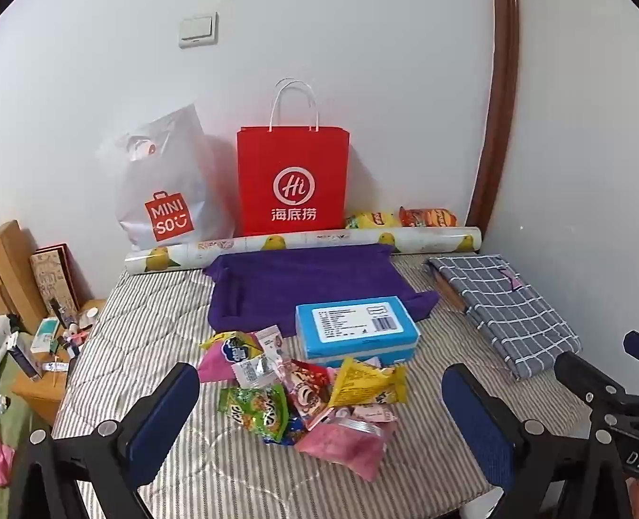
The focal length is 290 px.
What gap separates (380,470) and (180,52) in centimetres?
82.4

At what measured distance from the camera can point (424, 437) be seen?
11.26 inches

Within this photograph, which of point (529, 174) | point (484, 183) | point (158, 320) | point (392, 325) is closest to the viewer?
point (392, 325)

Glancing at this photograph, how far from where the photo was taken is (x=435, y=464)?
0.252 metres

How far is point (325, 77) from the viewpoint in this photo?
0.581 meters

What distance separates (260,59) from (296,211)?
369mm

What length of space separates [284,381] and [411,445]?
0.172 m

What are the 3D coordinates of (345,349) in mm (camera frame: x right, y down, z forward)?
(33, 112, 351)

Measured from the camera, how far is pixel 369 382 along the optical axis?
28.4 centimetres

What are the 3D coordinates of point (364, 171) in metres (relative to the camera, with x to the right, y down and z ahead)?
(0.116, -0.230, 0.728)

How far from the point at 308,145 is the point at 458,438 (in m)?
0.561

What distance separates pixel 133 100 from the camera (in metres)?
0.500

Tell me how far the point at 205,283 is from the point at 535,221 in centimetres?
82.4

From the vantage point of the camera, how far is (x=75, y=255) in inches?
25.46

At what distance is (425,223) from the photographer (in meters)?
0.756

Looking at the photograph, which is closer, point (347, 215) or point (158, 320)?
point (158, 320)

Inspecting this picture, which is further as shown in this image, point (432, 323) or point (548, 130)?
point (548, 130)

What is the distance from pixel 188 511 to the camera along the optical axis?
0.619 feet

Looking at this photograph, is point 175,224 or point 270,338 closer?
point 270,338

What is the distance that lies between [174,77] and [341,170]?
1.459 ft

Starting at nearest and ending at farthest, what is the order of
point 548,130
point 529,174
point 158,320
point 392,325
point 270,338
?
point 270,338, point 392,325, point 158,320, point 548,130, point 529,174

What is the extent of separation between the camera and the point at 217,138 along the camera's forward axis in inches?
23.89

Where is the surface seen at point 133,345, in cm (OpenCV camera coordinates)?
(-30.2, 13.2, 38.4)
